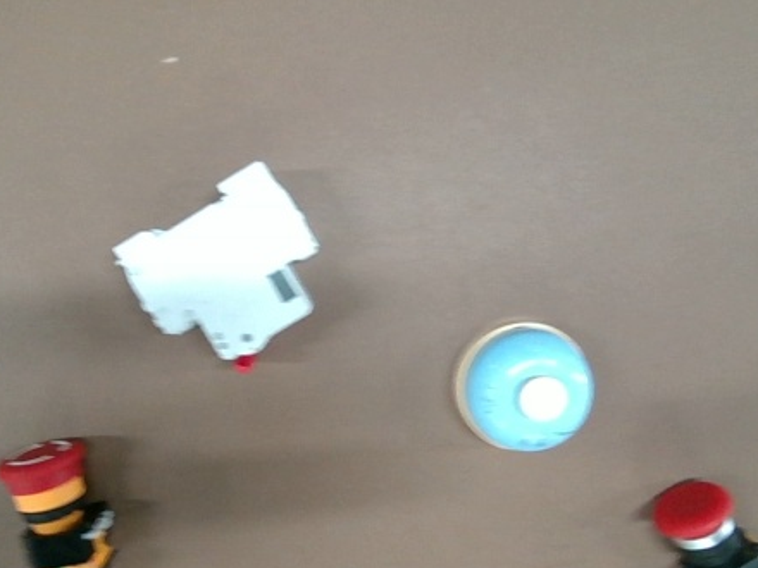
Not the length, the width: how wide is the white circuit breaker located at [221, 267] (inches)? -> Around 3.1 in
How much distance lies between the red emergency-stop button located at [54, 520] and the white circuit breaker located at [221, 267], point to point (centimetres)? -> Around 14.1 cm
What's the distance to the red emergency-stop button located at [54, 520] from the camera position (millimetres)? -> Around 305 mm
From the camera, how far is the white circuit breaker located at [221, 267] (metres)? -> Around 0.285 m
